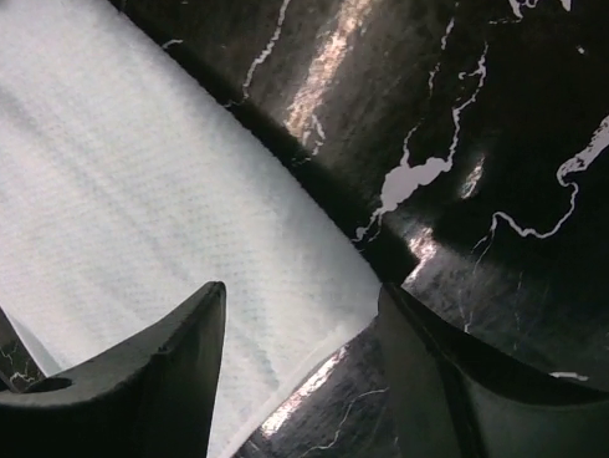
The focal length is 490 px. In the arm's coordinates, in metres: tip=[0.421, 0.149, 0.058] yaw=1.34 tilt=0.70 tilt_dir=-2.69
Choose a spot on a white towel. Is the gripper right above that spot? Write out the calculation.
White towel: at (129, 172)
Going straight down, the gripper lands at: (346, 252)
Gap right in the image ≈ -0.111 m
Gap up in the image ≈ 0.017 m
Image right, in the arm's axes = (cos(yaw), sin(yaw)) = (cos(1.34), sin(1.34)) = (0.229, 0.973)
Image up, in the arm's axes = (-sin(yaw), cos(yaw)) = (-0.973, 0.229)
Move = gap right * image right + gap up * image up = -0.111 * (0.229, 0.973) + 0.017 * (-0.973, 0.229) = (-0.042, -0.104) m
New position = tip + move = (0.421, 0.149) + (-0.042, -0.104) = (0.379, 0.045) m
Distance to move = sqrt((-0.042)^2 + (-0.104)^2) = 0.112 m
Lined up (within 0.02 m)? 0.112 >= 0.02, so no
